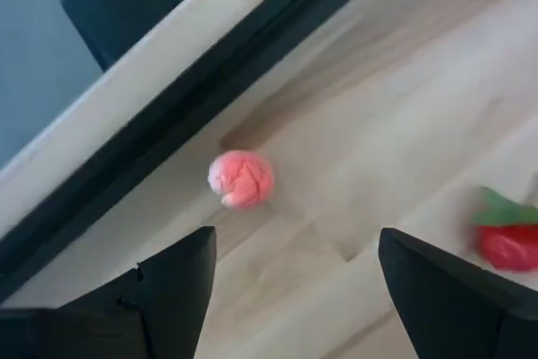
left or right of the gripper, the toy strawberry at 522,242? Right.
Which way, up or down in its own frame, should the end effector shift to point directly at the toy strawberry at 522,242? Down.
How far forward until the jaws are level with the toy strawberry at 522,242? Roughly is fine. ~4 cm.
